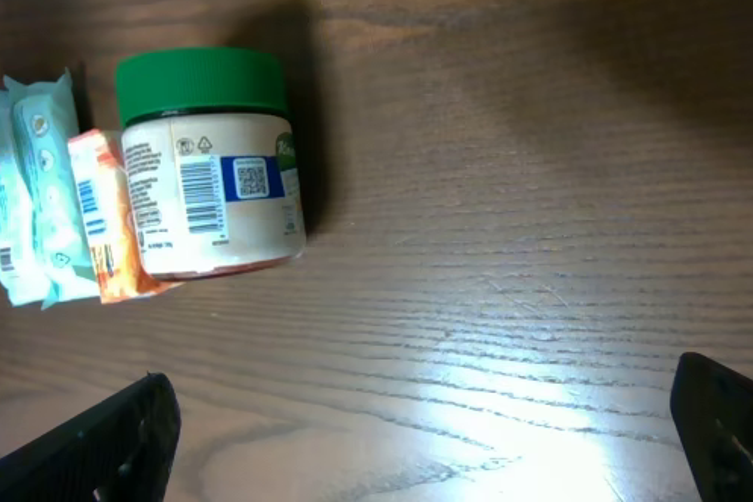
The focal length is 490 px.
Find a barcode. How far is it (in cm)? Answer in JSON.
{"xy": [199, 169], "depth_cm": 17.7}
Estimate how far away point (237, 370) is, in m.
0.261
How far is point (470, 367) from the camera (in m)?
0.214
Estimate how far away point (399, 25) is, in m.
0.208
